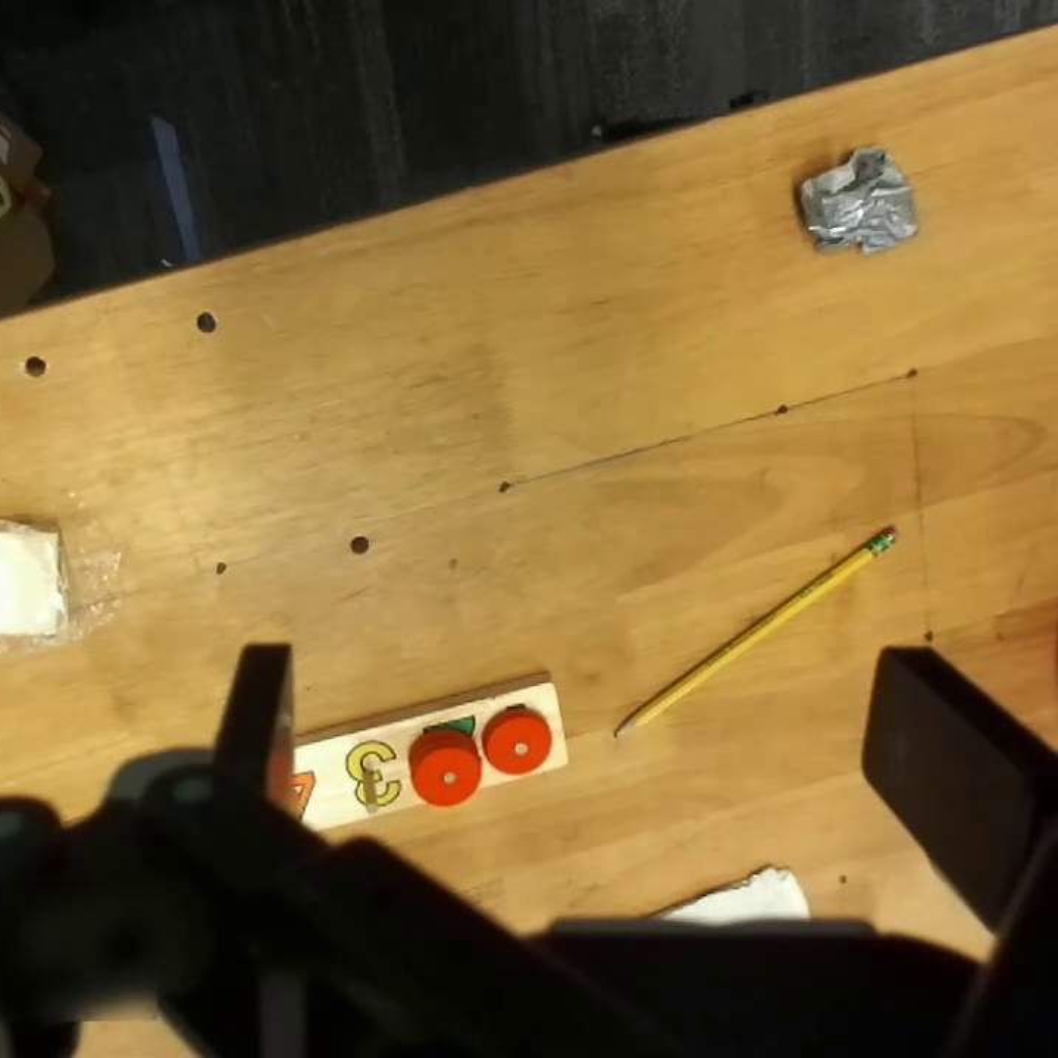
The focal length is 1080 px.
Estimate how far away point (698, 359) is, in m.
0.52
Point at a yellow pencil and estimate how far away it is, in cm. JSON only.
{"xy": [760, 631], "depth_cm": 57.2}
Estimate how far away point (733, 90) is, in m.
1.42
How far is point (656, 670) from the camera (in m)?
0.59
